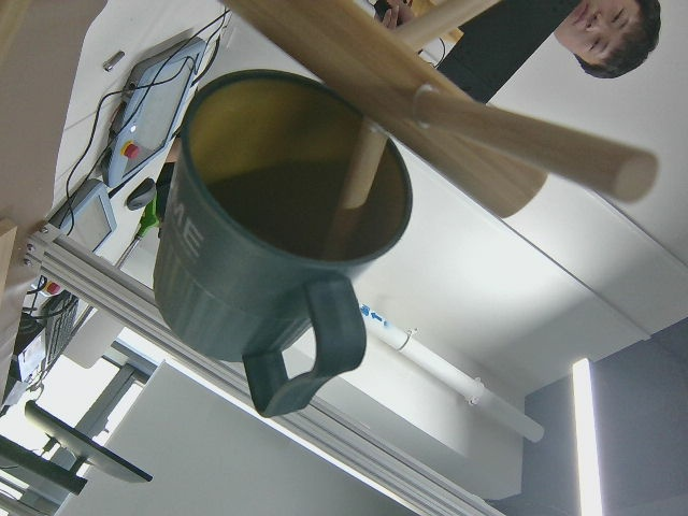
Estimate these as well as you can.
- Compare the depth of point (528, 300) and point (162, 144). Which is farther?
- Given point (528, 300) and point (162, 144), the farther one from the lens is point (528, 300).
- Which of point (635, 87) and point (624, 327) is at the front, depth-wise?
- Out of point (635, 87) and point (624, 327), closest to the camera is point (635, 87).
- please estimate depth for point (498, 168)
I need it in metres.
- From the viewpoint of this photo, point (498, 168) is 0.16 meters away.
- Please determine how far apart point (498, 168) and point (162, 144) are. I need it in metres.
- The straight-line distance between point (498, 168) and point (162, 144) is 1.13 meters.
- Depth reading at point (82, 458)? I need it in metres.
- The distance from the camera to point (82, 458) is 1.24 meters.
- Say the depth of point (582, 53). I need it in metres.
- Measured from the camera, point (582, 53) is 1.26 meters away.
